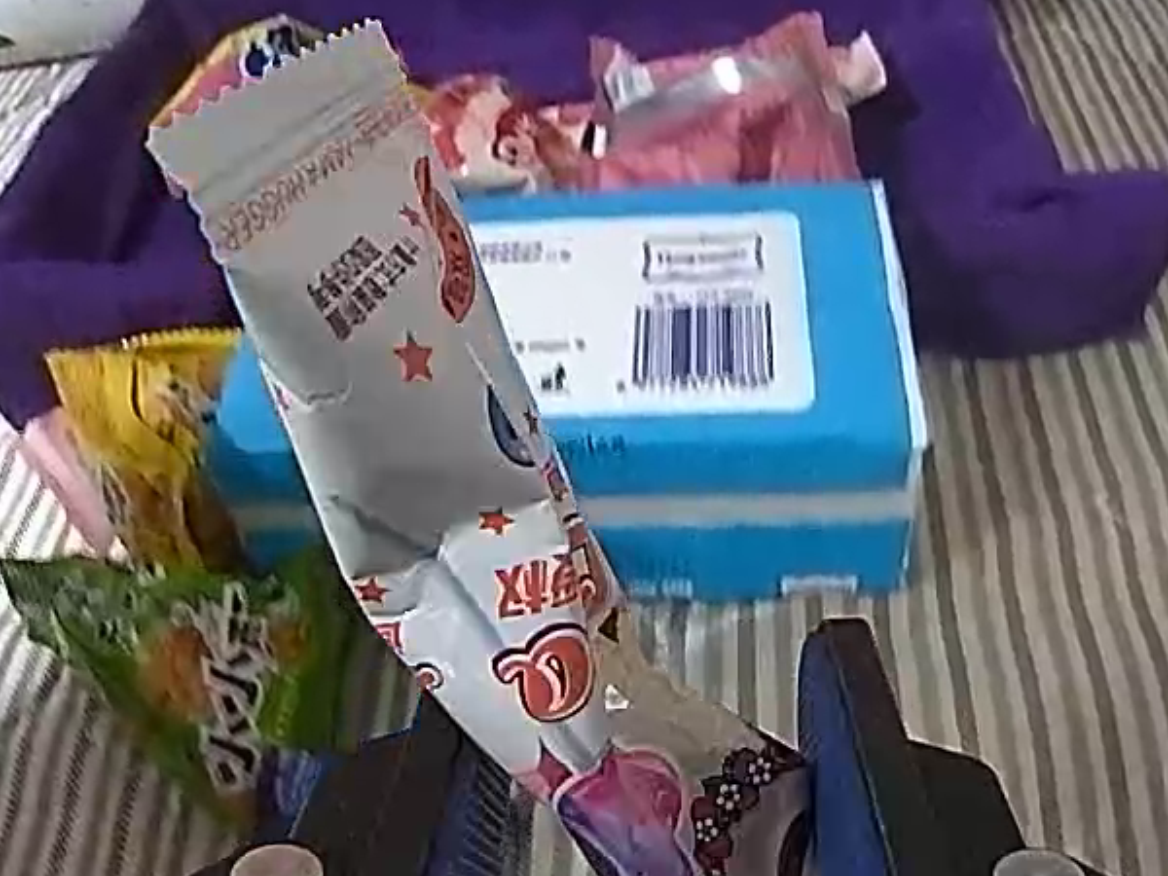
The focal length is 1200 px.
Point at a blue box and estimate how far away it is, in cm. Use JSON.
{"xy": [715, 349], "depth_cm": 25.8}
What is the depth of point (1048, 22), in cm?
47.3
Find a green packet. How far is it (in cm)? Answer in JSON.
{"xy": [219, 674], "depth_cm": 23.3}
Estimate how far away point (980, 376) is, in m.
0.328
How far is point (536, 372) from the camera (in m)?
0.256
